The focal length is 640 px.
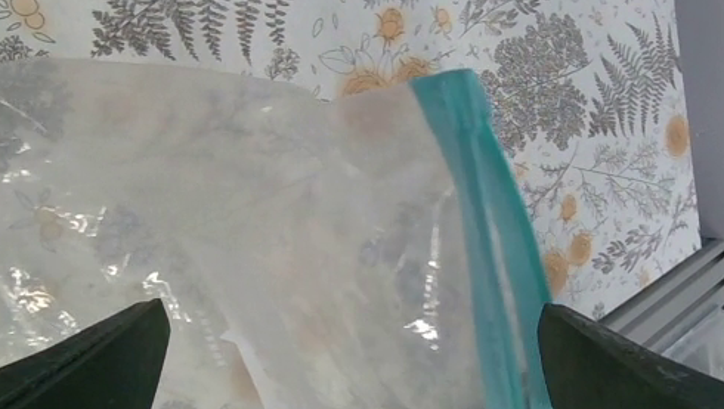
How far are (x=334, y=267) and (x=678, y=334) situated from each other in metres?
0.42

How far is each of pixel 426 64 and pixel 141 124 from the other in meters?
0.20

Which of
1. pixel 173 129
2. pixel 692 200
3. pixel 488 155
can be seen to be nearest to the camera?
pixel 488 155

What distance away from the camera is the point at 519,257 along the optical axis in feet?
0.57

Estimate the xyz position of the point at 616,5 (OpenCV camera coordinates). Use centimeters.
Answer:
(21.7, -17.0, 54.9)

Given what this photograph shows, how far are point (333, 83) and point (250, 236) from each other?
10.6cm

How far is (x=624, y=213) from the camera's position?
570 mm

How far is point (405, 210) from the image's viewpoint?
1.380 feet

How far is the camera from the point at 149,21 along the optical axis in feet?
1.06

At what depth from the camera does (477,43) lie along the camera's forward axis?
1.498 ft

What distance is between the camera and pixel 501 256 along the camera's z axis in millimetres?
174

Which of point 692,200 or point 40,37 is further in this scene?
point 692,200

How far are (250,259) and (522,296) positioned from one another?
0.704ft

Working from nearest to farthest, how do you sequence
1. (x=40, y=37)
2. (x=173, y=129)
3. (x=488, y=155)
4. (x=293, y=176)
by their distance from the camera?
1. (x=488, y=155)
2. (x=40, y=37)
3. (x=173, y=129)
4. (x=293, y=176)

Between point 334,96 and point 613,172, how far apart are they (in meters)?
0.29

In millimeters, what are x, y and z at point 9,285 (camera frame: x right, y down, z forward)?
(-163, 38, 290)

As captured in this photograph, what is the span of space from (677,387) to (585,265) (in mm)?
471

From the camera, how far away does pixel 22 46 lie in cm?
29.1

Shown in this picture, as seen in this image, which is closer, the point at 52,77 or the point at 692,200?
the point at 52,77

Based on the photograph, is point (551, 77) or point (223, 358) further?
point (551, 77)

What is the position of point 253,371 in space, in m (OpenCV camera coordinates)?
(-0.063, 0.097, 0.363)

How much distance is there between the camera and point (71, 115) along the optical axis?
30.4 centimetres

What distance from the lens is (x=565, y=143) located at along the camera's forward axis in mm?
516
